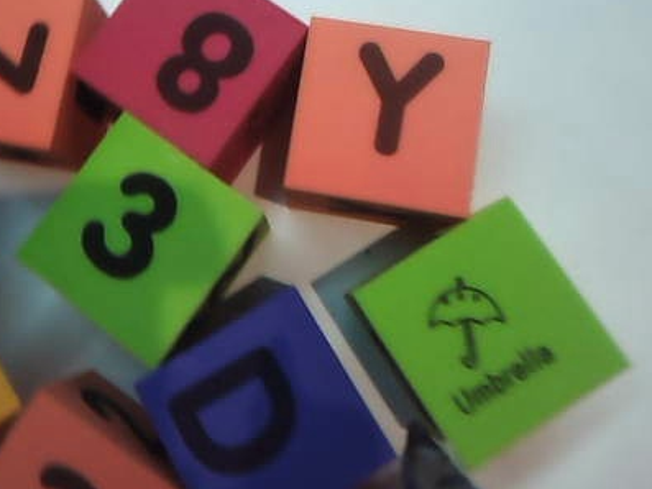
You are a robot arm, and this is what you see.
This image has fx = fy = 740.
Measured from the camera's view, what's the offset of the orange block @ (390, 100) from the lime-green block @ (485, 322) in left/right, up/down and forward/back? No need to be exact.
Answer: left 2 cm, up 6 cm, forward 1 cm
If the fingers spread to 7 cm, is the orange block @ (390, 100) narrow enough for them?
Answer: yes
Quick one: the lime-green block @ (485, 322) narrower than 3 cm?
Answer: no
